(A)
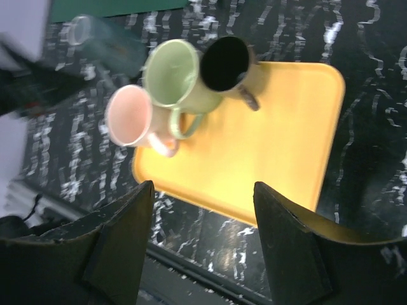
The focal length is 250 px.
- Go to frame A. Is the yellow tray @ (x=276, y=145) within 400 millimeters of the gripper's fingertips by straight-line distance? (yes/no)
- yes
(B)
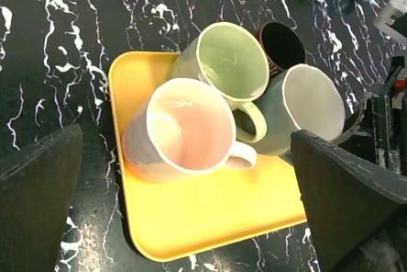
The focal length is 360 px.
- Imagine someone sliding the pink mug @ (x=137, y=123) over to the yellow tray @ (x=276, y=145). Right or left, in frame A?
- right
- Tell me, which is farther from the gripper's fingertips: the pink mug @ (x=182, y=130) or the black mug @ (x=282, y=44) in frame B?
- the black mug
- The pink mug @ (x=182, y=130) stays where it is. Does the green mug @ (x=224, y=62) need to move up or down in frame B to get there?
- down
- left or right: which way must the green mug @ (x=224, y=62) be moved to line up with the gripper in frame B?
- left
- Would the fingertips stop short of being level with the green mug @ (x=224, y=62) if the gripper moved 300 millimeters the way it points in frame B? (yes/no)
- no
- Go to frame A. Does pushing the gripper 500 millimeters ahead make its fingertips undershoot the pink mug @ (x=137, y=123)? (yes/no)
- no
